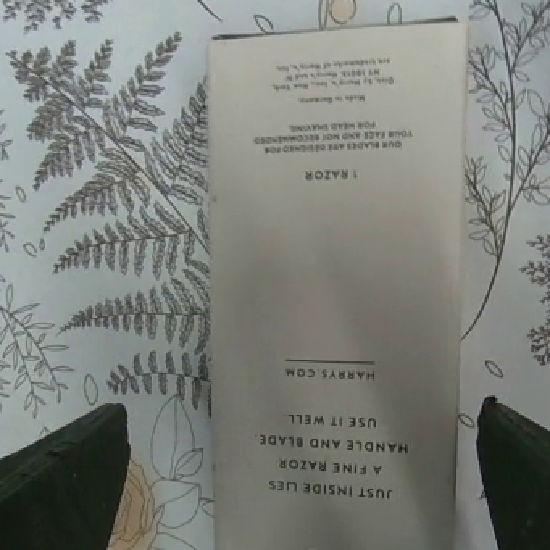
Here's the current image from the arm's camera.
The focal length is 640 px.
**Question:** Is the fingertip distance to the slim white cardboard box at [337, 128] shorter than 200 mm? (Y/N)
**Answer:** Y.

